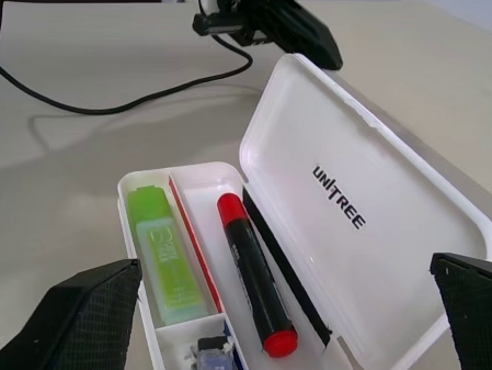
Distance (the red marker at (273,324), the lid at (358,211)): 7.2 cm
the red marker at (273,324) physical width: 1.6 cm
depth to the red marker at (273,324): 21.6 cm
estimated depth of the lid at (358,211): 22.0 cm
